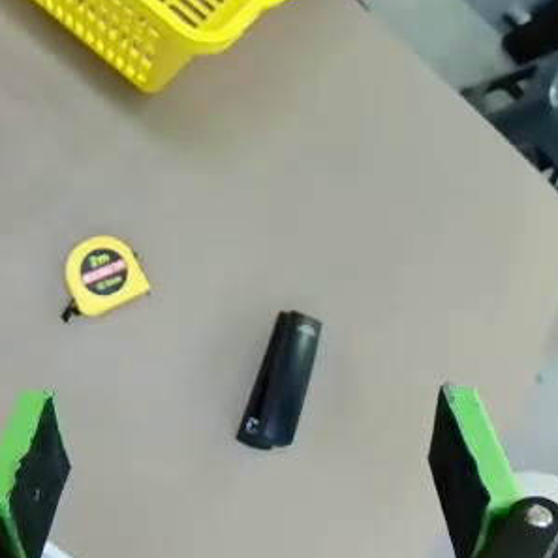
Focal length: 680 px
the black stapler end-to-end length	4.5 inches
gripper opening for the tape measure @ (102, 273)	2.3 inches
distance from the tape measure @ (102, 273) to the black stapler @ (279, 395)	6.8 inches
